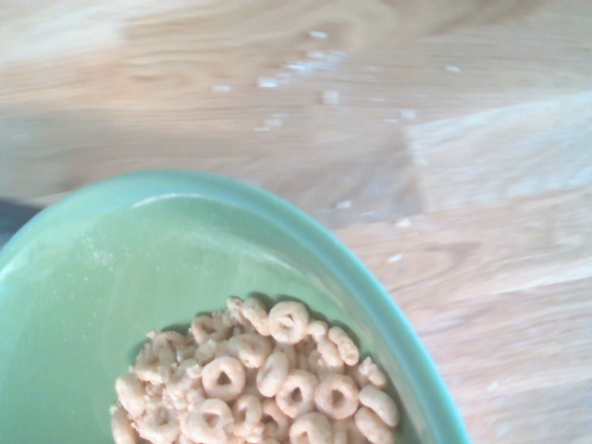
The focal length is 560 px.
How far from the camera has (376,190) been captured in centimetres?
29.6

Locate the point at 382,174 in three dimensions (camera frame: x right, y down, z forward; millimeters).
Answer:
(46, -26, 297)

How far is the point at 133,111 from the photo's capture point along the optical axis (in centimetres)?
31.2

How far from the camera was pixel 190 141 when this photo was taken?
0.306 m

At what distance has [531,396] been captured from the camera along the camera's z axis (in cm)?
27.4

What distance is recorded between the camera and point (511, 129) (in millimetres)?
298

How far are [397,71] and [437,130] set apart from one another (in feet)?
0.130

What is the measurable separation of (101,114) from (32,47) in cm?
5.9

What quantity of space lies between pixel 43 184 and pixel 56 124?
1.37 inches

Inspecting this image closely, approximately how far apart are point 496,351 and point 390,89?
0.147 metres

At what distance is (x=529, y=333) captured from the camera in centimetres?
28.0

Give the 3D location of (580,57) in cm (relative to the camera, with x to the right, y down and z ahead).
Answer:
(15.2, -8.8, 30.2)

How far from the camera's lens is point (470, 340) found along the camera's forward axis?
28.0cm

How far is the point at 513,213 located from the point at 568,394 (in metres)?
0.092

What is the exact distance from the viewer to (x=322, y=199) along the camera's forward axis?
0.972 ft

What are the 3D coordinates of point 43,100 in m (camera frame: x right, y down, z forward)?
(-0.141, -0.069, 0.316)

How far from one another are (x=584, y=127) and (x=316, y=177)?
14.2 centimetres

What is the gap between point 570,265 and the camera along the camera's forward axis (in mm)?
285
